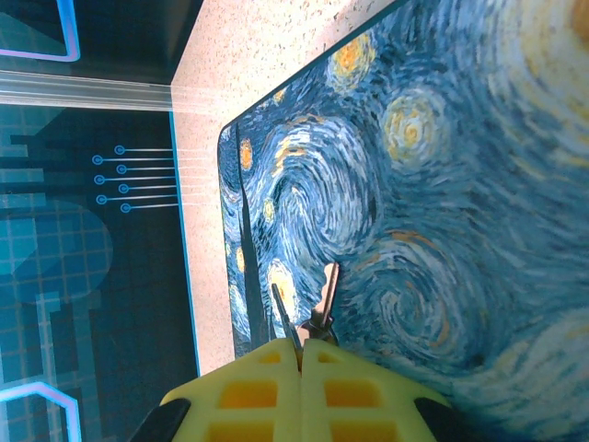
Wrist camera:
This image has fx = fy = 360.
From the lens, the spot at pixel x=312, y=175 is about 4 inches away.
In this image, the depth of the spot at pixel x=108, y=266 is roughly 26 inches.
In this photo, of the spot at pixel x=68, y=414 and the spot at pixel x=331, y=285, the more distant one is the spot at pixel x=68, y=414.
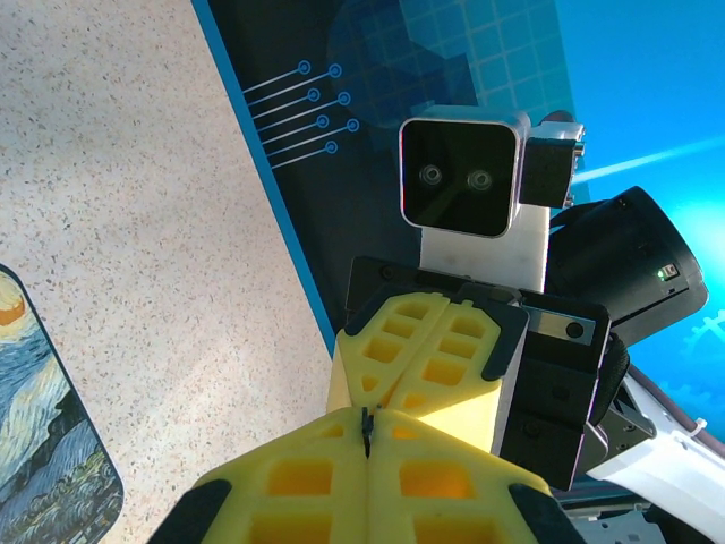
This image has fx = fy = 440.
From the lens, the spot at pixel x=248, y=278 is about 20 inches away.
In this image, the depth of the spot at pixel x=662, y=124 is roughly 21 inches.
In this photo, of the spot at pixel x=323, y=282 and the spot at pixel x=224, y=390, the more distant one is the spot at pixel x=323, y=282.
